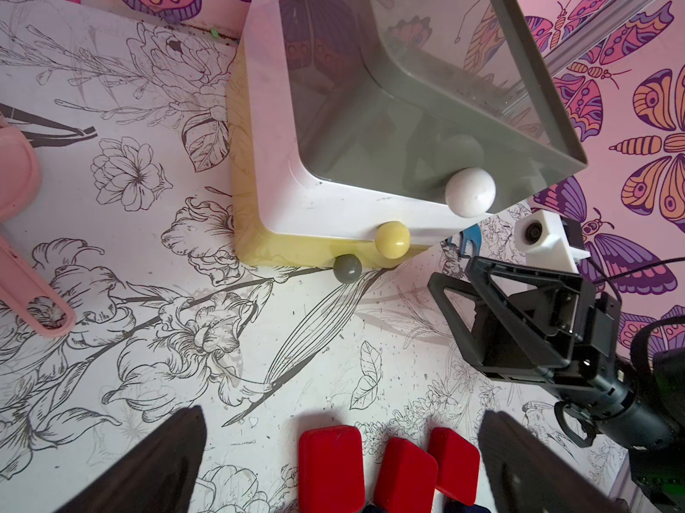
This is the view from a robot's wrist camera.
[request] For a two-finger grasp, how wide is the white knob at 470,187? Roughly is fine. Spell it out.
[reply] Three centimetres.
